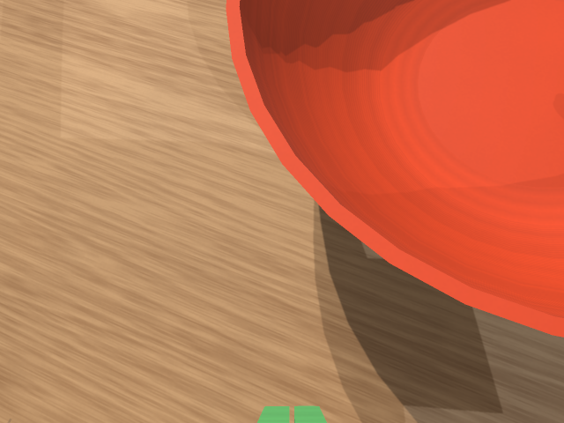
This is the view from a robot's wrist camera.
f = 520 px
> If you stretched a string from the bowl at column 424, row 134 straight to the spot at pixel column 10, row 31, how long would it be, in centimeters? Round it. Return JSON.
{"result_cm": 15}
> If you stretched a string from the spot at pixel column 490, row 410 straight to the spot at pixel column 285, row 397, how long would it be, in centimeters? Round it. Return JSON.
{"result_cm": 5}
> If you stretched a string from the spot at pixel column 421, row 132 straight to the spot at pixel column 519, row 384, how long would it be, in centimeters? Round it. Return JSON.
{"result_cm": 7}
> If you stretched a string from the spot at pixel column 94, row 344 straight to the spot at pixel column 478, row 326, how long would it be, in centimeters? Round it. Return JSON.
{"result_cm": 10}
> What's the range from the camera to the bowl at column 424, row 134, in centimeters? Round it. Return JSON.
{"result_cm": 14}
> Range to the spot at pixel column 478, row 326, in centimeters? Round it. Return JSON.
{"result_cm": 13}
